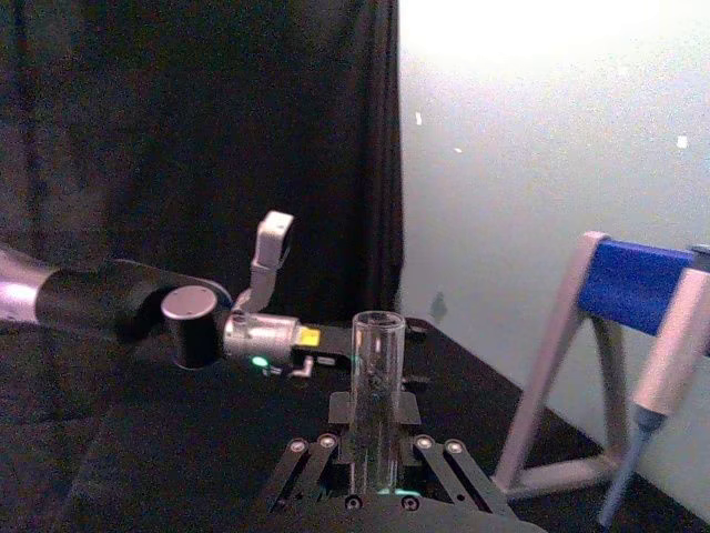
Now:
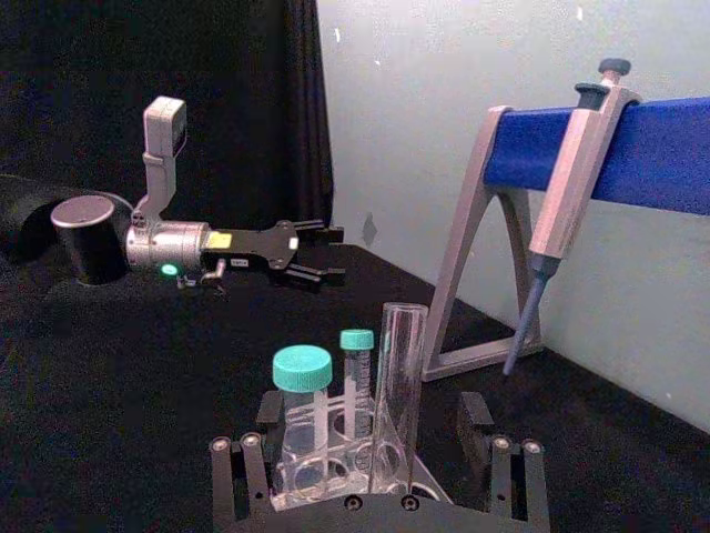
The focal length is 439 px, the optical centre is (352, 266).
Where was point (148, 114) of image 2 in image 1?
[263, 231]
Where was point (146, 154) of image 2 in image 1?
[255, 262]
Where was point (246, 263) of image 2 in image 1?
[332, 362]
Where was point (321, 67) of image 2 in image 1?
[400, 145]
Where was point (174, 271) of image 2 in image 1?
[263, 362]
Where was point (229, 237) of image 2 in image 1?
[317, 333]
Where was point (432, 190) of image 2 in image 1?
[510, 282]
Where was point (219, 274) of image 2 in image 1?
[307, 373]
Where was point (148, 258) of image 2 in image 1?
[242, 350]
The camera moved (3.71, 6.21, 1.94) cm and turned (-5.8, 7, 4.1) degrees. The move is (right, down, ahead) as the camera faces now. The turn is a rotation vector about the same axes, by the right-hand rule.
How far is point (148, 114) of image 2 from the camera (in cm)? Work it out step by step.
In image 1: (263, 231)
Lens distortion: small
Without the rotation = (263, 231) rotated by (5.8, -7, -4.1) degrees = (200, 193)
Disparity in y = 193 - 114 = 79 px
Pixels from centre = 193 - 266 = -73 px
Depth = (focal length × move down - pixels from centre × move ahead) / disparity = (439 × 6.21 - (-73) × 1.94) / 79 = (2726.19 - (-141.62)) / 79 = 2867.81 / 79 = 36.3 cm
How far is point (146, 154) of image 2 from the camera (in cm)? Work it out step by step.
In image 1: (255, 262)
Lens distortion: small
Without the rotation = (255, 262) rotated by (5.8, -7, -4.1) degrees = (195, 226)
Disparity in y = 226 - 154 = 72 px
Pixels from centre = 226 - 266 = -40 px
Depth = (focal length × move down - pixels from centre × move ahead) / disparity = (439 × 6.21 - (-40) × 1.94) / 72 = (2726.19 - (-77.6)) / 72 = 2803.79 / 72 = 38.9 cm
